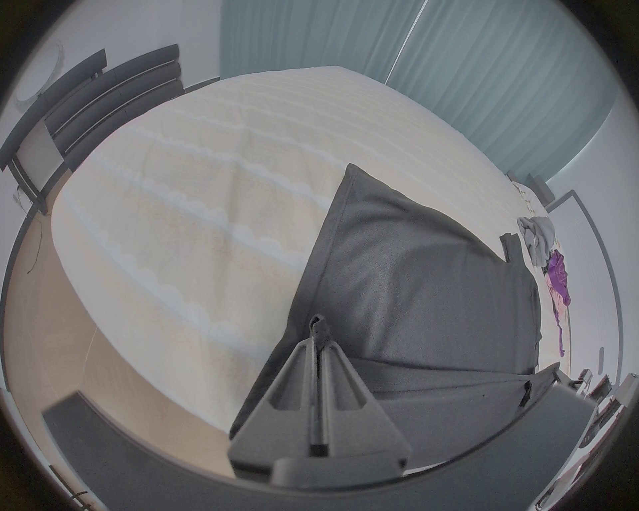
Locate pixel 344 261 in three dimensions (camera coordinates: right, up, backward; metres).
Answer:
(0.023, -0.005, -0.152)

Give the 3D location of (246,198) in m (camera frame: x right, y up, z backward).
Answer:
(-0.072, 0.056, -0.159)

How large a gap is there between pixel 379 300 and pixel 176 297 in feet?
0.55

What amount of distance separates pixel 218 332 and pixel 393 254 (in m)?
0.17

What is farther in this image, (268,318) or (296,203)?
(296,203)

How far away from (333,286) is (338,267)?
0.058ft

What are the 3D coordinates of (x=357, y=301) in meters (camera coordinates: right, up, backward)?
(0.032, -0.038, -0.140)

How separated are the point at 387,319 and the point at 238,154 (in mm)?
243

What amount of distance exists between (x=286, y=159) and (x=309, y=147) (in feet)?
0.16

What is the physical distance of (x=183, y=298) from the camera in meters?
0.11

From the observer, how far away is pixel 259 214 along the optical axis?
156 millimetres

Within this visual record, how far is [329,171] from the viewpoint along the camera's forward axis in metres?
0.20

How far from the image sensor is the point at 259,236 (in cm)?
14.7

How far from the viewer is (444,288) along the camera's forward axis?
0.17 m

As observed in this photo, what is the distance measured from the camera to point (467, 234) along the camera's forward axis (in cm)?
20.6

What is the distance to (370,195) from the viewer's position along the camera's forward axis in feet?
0.62

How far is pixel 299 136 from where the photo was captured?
0.23 m

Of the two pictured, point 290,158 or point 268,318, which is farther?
point 290,158

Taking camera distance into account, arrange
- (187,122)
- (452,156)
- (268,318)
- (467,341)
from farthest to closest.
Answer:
(452,156)
(187,122)
(467,341)
(268,318)

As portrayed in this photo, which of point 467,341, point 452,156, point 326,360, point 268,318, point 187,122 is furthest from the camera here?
point 452,156

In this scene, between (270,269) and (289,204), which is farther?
(289,204)

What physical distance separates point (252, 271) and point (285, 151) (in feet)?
0.54

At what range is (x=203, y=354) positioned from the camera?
100mm
